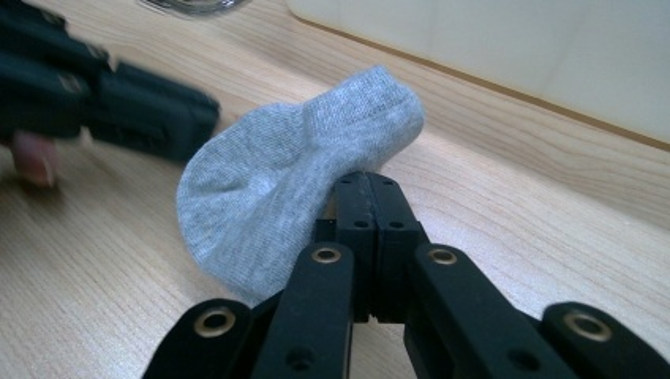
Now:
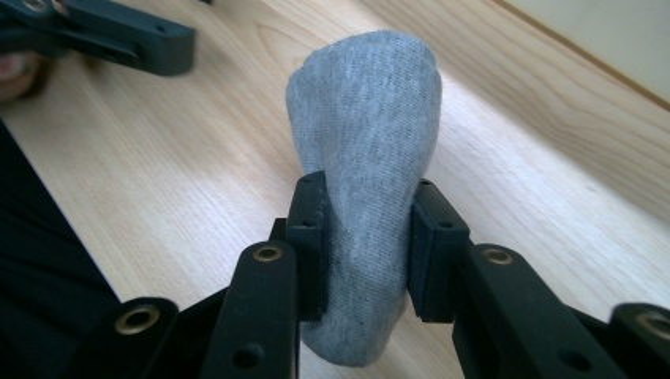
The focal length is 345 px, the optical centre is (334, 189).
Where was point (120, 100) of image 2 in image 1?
[68, 202]
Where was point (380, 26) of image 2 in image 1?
hidden
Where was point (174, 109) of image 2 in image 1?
[139, 205]
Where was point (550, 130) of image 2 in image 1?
[558, 174]
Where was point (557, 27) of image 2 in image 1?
[527, 89]
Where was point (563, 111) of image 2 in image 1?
[561, 157]
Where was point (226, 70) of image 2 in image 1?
hidden
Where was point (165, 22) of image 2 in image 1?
moved
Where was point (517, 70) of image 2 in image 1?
[504, 128]
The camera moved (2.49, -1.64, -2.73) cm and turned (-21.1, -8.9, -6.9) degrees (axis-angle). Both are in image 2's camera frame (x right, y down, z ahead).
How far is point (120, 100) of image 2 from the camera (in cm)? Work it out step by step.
In image 1: (68, 202)
Lens distortion: small
Corrected for the turn = (68, 202) rotated by (21.1, 8.9, 6.9) degrees = (138, 47)
Parallax in y = 47 - 100 = -53 px
Pixels from centre = 47 - 189 = -142 px
Depth = (focal length × move down - pixels from centre × move ahead) / parallax = (345 × (-1.64) - (-142) × (-2.73)) / (-53) = (-565.8 - 387.66) / (-53) = -953.46 / (-53) = 18.0 cm
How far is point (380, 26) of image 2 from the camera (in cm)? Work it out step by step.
In image 1: hidden, so can't triangulate
Estimated depth ≈ 17.0 cm
